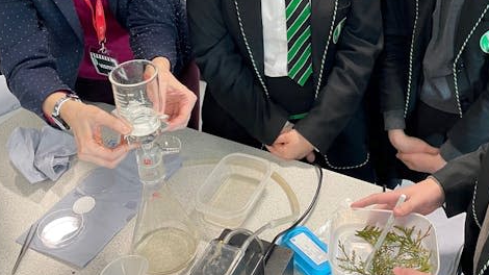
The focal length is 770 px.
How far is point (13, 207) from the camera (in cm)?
141.9
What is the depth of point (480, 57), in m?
1.686
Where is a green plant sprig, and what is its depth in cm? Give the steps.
Position in the image: (388, 252)
Endpoints: (336, 258), (428, 249)
Apparent size = √((428 − 336)² + (258 − 249)²) = 92 px
True size ≈ 15.1 cm
Distance from the camera = focal length × true size / apparent size = 770 × 15.1 / 92 = 126.4 cm
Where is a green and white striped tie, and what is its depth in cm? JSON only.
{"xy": [297, 17], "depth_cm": 167.2}
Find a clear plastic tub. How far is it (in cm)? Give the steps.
Position in the image: (364, 248)
Endpoints: (328, 245), (435, 234)
Apparent size = √((435 − 328)² + (245 − 234)²) = 108 px
True size ≈ 18.1 cm
Distance from the camera = focal length × true size / apparent size = 770 × 18.1 / 108 = 129.0 cm
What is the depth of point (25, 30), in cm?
157.2
